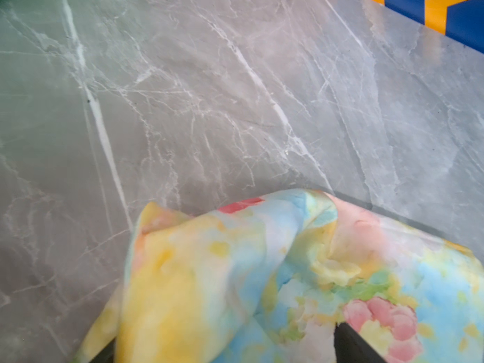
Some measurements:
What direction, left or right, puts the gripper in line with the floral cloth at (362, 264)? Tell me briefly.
Should be right.
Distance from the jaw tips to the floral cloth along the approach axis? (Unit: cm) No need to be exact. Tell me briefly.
5 centimetres or so.
